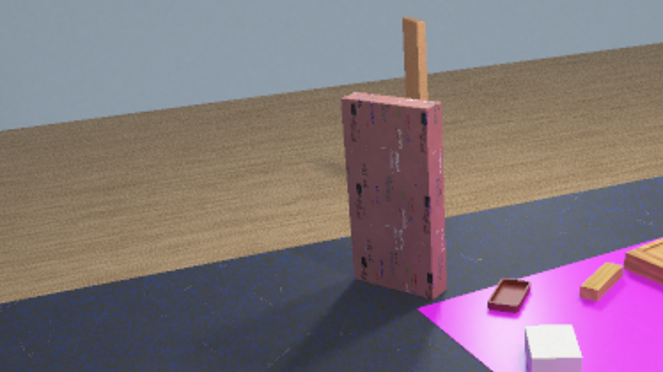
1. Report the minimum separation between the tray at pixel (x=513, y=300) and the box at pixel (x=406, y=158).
6.6 cm
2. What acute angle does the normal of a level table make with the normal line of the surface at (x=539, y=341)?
1°
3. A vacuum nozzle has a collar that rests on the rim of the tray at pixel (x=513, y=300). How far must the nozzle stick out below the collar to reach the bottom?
0.8 cm
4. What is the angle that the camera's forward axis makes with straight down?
71°
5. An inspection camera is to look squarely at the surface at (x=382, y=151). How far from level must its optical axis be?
0°
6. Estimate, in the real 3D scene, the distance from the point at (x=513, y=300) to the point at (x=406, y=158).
22.7 cm
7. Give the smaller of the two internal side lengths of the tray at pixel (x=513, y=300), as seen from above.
3.5 cm
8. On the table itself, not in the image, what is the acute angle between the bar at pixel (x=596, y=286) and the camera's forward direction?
41°
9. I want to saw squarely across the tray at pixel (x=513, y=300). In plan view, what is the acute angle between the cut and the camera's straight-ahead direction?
64°
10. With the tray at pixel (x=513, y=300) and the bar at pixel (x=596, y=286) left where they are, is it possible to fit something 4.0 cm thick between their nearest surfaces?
yes
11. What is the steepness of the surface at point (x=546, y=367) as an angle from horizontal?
89°
